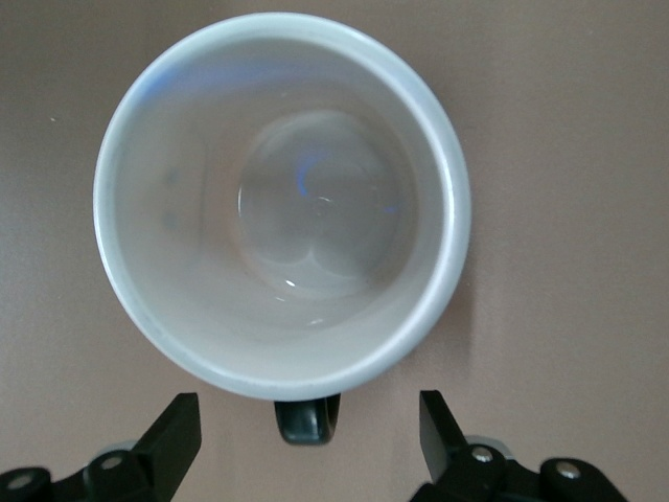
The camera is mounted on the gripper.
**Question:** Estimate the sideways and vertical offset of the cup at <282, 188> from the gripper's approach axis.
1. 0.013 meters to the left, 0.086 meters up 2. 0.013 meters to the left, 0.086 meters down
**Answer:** 1

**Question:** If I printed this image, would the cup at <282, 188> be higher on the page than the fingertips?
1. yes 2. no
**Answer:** 1

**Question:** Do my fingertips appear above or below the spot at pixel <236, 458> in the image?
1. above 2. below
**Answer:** 1

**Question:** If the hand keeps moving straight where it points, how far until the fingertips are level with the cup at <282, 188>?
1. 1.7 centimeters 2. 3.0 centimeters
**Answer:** 2

